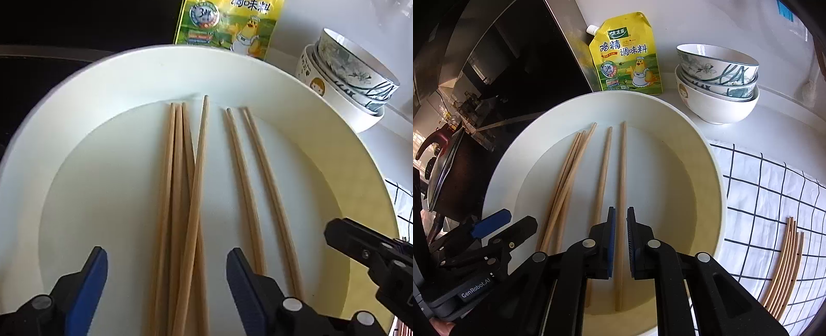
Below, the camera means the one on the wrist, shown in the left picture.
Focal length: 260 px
1. Okay, the point at (119, 51) versus the point at (151, 288): which one's closer to the camera? Answer in JSON.
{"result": "point at (151, 288)"}
2. Tell me which of the point at (231, 207) and the large round white plate at (26, 173) sits nearer to the lens. Answer in JSON.
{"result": "large round white plate at (26, 173)"}
3. Could you estimate how far the point at (162, 21) is from the camera, in inches? Answer in JSON.
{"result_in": 10.1}
4. Please tell me whether the point at (105, 320) or the point at (119, 209) is farther from the camera. Answer in JSON.
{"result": "point at (119, 209)"}
5. How far apart, point to point, are the point at (151, 288) and the large round white plate at (26, 173), in inches? Answer in JSON.
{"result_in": 4.2}
6. Tell me the distance from the viewpoint to the point at (102, 68). Report lengths in inches. Answer in JSON.
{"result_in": 6.7}
7. If I drew a straight line from the point at (231, 207) to the point at (102, 68), how long would it be, in inches? Answer in JSON.
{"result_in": 5.7}
8. Estimate how far the point at (105, 320) lies from the point at (119, 51) in the physical scene. Report lengths in inches. Answer in JSON.
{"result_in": 11.2}
